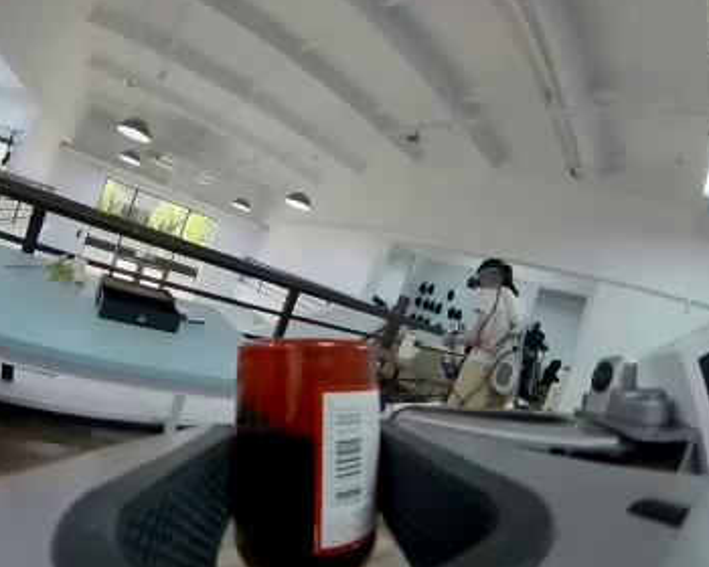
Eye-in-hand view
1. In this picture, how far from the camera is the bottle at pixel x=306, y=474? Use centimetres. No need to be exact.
8 cm from the camera.
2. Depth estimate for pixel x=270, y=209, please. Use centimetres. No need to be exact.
About 698 cm from the camera.
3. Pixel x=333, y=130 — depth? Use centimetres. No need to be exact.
Looks like 505 cm.
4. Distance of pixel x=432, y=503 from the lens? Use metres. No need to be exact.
Somewhere near 0.07 m.
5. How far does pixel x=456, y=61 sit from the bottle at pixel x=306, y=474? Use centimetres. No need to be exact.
roughly 394 cm
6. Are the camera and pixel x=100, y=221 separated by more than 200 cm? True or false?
false
